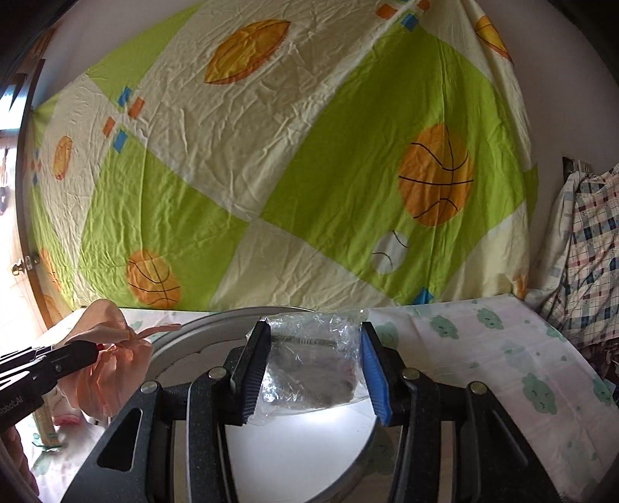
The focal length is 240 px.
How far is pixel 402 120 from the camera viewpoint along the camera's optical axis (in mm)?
294

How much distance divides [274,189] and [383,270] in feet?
0.707

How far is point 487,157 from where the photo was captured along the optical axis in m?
0.280

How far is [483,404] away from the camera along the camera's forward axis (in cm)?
5.3

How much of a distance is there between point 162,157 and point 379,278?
424 mm

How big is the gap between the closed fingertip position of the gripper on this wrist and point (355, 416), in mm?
126

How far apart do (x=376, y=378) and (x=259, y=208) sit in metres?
0.314

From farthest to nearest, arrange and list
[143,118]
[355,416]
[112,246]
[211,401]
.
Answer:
[112,246] > [143,118] > [355,416] > [211,401]

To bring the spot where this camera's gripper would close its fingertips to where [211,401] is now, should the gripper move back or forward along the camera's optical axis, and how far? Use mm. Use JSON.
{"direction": "back", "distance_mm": 68}

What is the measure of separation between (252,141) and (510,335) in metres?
0.482

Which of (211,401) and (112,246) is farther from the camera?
(112,246)

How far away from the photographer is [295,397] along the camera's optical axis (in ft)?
0.357

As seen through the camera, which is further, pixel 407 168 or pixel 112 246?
pixel 112 246

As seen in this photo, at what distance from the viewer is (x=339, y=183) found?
34.3cm

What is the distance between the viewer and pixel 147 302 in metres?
0.437

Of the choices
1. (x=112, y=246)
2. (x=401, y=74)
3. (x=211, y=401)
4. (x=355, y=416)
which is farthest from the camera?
(x=112, y=246)

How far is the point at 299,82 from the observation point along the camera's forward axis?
271 mm

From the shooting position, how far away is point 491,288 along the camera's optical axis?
1.174ft

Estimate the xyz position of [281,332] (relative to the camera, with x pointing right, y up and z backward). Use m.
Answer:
(-0.016, -0.034, -0.120)

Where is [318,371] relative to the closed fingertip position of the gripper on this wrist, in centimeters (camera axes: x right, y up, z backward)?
(0.2, -1.7, 1.6)

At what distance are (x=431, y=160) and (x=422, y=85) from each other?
13.1 centimetres

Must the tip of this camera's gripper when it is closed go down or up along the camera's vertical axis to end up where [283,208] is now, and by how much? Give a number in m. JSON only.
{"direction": "up", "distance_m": 0.125}

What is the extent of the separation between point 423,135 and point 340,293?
0.296 metres

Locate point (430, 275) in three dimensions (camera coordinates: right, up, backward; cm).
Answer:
(20.2, -1.6, -37.4)

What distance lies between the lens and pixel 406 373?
76 mm

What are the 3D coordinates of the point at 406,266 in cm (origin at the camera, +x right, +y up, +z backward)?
(15.4, 0.1, -37.1)

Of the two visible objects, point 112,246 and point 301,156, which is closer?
point 301,156
